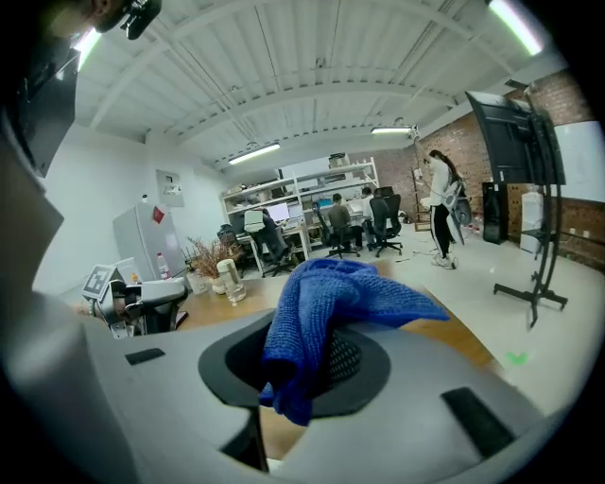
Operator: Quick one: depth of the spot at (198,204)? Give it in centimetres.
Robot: 244.0 centimetres or so.
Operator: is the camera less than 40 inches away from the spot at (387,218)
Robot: No
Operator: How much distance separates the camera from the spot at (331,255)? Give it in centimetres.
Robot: It's roughly 271.5 centimetres from the lens.
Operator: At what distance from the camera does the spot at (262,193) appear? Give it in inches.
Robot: Roughly 140.5 inches.
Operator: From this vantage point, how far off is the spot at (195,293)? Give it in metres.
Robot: The camera is 0.602 metres from the spot at (195,293).
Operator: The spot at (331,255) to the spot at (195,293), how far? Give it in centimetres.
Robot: That's roughly 240.3 centimetres.
